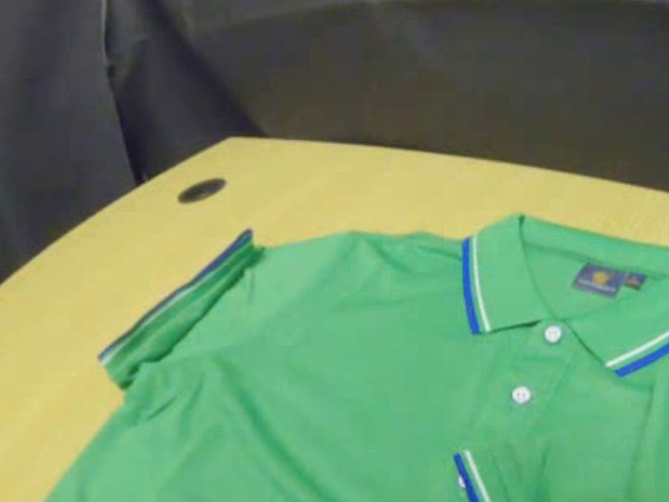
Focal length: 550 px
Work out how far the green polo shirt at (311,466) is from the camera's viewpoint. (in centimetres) about 22.7 cm
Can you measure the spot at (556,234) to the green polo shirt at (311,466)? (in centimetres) about 23.8 cm
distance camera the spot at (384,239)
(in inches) about 15.3 in
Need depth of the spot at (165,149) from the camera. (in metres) about 0.844 m
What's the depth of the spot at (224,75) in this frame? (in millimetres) about 677 mm
